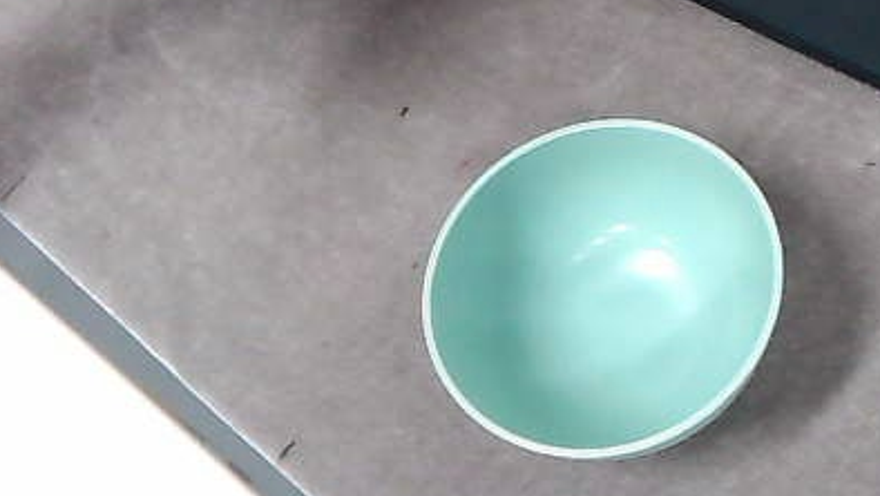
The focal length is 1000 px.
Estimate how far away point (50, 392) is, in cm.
45.3
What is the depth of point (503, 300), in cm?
38.0
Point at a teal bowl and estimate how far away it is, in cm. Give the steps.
Pixel: (604, 280)
Edge pixels: (601, 121), (601, 456)
Apparent size = 456 − 121 = 335 px
True size ≈ 11.8 cm
Depth = focal length × true size ÷ apparent size = 1000 × 11.8 ÷ 335 = 35.2 cm
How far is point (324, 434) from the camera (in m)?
0.401
